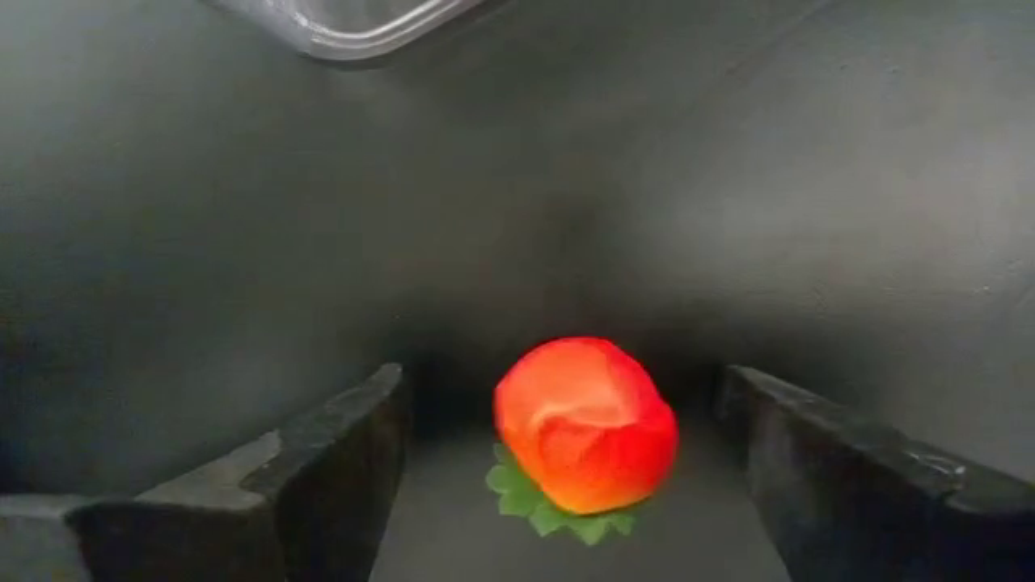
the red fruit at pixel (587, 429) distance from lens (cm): 8.3
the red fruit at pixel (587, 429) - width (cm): 2.7
